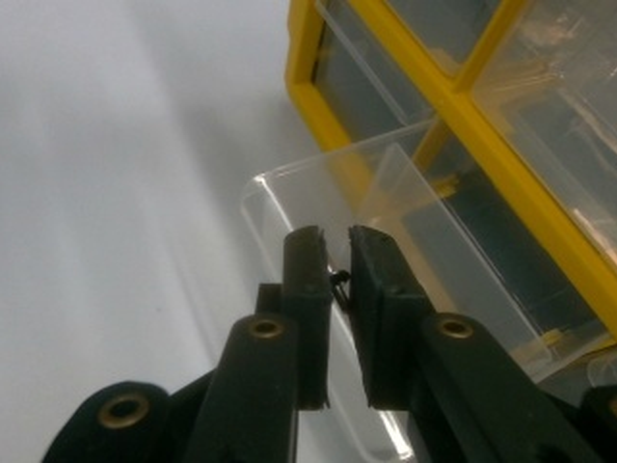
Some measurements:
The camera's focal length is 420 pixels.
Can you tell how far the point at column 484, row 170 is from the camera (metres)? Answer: The point at column 484, row 170 sits about 0.188 metres away.
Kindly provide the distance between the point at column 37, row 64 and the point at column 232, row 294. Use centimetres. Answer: The distance is about 24.3 centimetres.
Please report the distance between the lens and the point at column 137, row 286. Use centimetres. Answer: I'd estimate 24.6 centimetres.
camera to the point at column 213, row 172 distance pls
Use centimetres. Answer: 29.6 centimetres or so.
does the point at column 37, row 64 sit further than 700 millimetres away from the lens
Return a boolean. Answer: false
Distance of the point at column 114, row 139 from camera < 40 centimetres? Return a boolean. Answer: true
